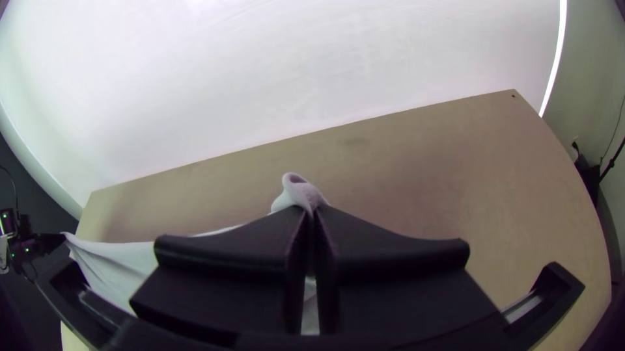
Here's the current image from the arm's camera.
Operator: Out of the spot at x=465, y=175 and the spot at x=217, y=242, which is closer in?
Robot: spot at x=217, y=242
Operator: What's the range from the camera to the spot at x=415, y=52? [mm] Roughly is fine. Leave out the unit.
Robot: 276
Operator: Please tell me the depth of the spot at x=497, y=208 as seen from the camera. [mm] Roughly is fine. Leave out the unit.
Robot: 168
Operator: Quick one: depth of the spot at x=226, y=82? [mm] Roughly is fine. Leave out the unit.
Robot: 303
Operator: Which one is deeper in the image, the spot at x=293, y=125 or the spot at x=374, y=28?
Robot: spot at x=293, y=125
